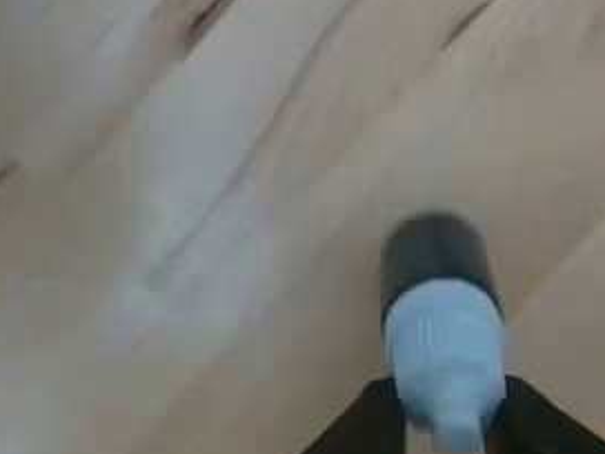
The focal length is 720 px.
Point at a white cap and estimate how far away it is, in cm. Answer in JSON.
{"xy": [441, 317], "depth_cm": 10.3}
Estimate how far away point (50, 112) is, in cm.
13.1
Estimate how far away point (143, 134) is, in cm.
13.2
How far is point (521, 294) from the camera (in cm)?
13.7
